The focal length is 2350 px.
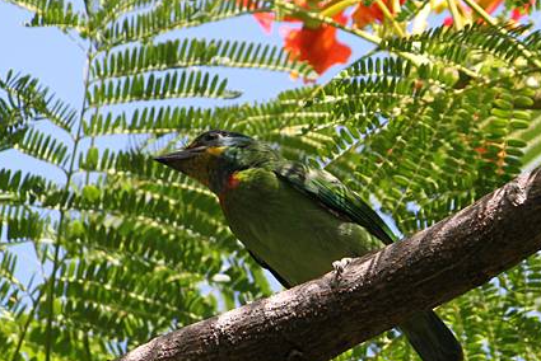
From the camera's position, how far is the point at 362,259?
6718 mm

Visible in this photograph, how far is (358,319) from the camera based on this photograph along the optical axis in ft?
21.7

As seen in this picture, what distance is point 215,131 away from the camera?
381 inches

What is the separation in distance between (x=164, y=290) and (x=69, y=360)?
64 centimetres

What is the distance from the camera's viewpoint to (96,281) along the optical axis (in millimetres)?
9167

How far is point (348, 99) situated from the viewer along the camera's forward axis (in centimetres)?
853

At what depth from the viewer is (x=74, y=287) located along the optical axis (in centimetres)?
915

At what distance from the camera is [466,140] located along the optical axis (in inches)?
330

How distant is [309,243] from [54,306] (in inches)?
40.9

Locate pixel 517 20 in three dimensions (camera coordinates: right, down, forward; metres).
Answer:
(1.11, -0.72, 10.52)

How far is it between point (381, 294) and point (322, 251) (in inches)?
107

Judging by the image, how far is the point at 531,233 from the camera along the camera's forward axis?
6.22 m

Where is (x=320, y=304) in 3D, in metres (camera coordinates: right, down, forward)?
(0.14, 0.35, 6.67)

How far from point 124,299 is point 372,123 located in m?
1.26

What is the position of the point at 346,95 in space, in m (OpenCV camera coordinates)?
(0.28, -0.31, 8.51)

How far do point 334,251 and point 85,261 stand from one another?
3.23 ft

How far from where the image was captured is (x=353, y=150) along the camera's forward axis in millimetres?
8893

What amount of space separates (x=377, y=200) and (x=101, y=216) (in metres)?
1.15
